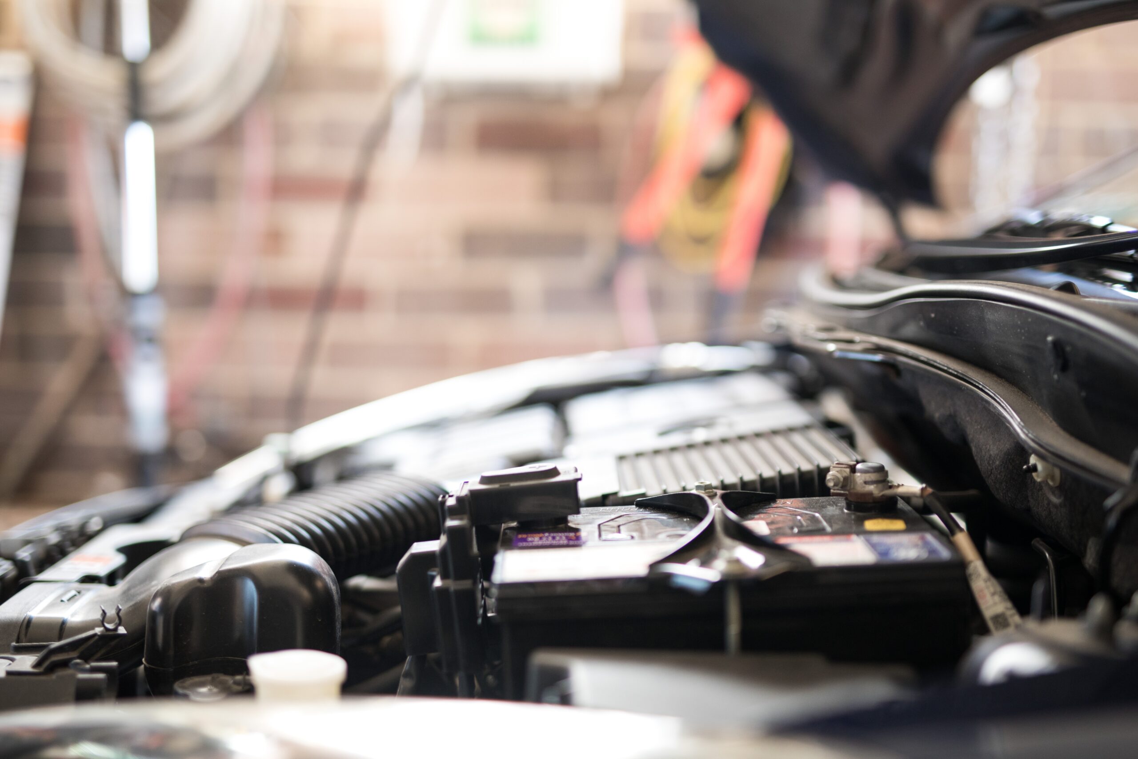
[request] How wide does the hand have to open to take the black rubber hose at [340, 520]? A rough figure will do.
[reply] 63 millimetres
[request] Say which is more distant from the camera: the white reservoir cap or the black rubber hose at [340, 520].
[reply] The black rubber hose
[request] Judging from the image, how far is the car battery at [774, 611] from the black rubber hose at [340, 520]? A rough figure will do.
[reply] 349 millimetres
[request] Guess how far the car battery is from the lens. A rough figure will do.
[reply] 603 millimetres
